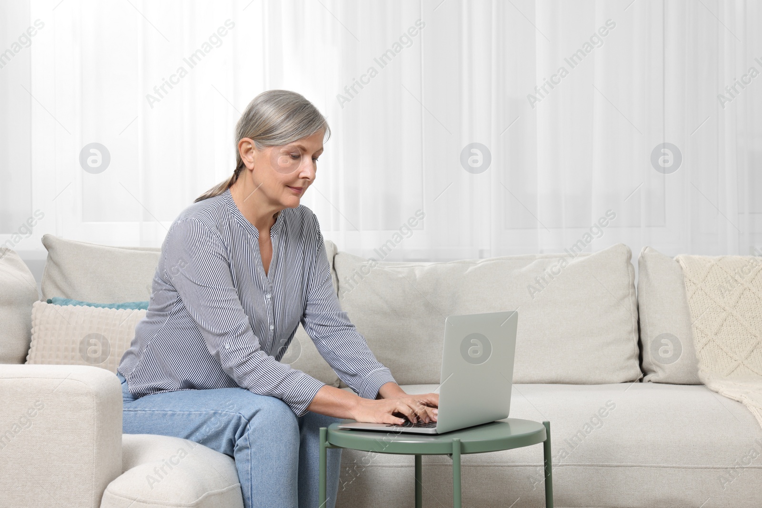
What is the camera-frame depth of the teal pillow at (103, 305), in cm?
407.1
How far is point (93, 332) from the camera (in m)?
3.952
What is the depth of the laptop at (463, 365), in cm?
330.6
